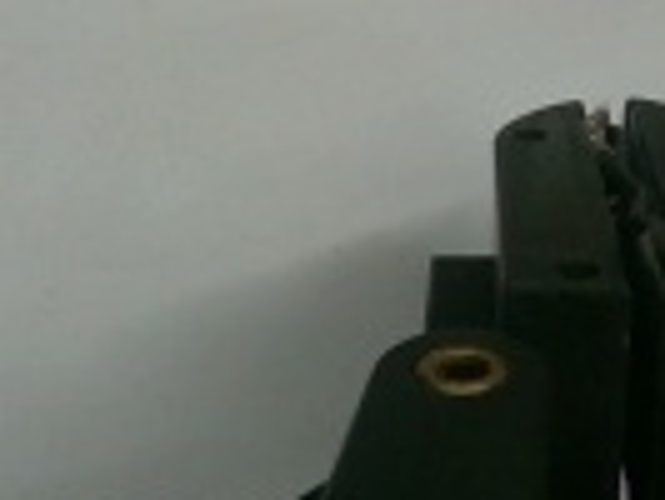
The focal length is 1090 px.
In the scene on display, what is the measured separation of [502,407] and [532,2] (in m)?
0.116

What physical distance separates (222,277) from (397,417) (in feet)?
0.285

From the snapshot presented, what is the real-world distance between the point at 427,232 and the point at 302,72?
0.034m

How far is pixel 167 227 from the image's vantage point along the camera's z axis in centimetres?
15.8

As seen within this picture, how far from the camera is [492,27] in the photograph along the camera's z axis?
0.558 ft

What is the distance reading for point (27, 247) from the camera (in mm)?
159

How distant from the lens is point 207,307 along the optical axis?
0.152m

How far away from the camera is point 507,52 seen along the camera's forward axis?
0.167 metres

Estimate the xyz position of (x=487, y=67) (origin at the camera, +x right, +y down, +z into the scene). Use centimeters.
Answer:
(2.4, -2.8, 16.6)

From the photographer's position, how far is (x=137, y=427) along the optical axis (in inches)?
5.70

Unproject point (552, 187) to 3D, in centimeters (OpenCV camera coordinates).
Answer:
(1.9, -0.5, 9.2)

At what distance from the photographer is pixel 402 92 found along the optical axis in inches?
6.52

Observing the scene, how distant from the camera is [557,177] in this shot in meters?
0.093

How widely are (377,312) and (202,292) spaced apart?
2.4 centimetres

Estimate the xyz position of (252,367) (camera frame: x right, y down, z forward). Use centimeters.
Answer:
(-1.0, 1.5, 14.7)

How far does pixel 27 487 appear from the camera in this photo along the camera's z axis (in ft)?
0.468

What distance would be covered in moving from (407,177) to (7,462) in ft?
0.210
